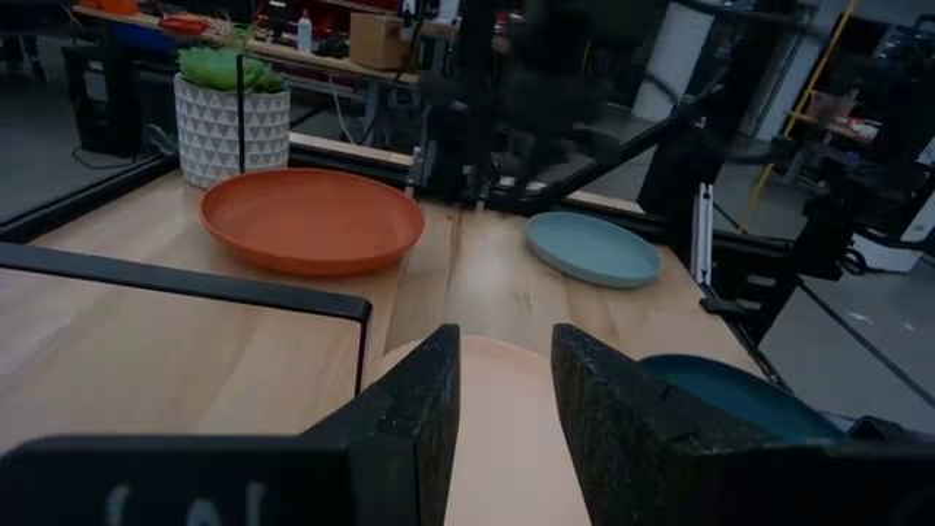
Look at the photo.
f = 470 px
> Would a gripper nudging the orange plate at (311,219) straight to the image's closest side edge push it right or left?
Left
> Suppose the orange plate at (311,219) gets flicked horizontally so it crosses the whole picture before leaving. Does it go left or right?
Right
